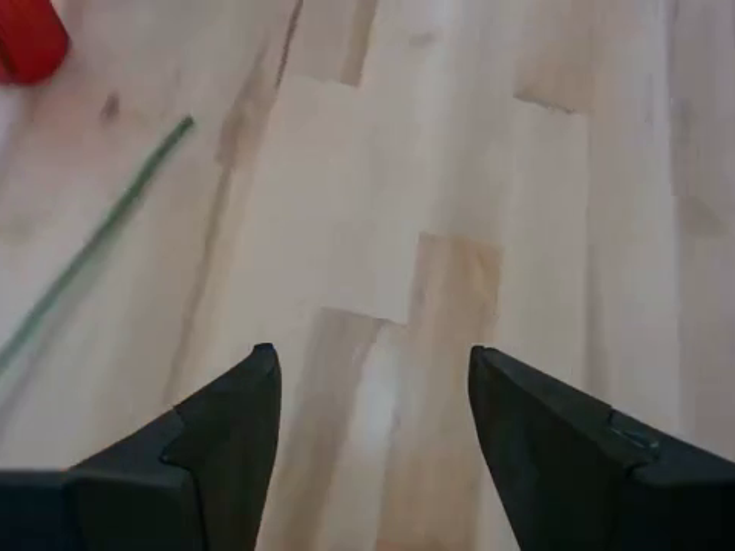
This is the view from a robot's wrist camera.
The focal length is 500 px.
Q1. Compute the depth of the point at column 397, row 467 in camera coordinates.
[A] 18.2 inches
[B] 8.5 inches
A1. B

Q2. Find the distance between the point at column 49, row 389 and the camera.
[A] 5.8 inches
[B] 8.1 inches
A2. B

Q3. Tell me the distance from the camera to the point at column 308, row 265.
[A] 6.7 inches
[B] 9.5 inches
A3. B

